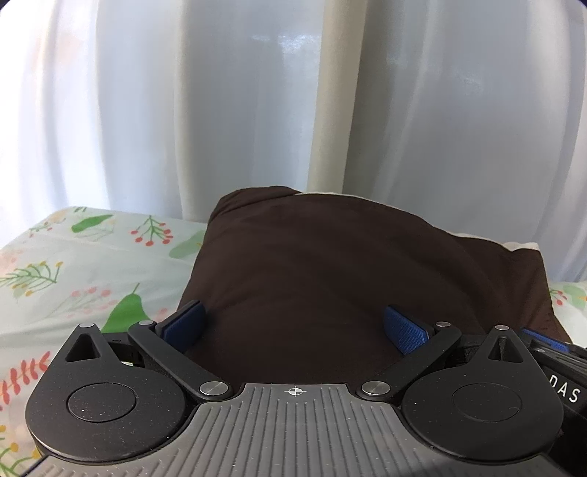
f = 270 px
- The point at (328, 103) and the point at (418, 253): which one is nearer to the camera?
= point at (418, 253)
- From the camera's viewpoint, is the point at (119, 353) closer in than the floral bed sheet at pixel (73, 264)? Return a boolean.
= true
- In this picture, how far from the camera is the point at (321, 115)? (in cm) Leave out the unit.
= 31.5
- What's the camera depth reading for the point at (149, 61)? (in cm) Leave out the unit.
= 33.8
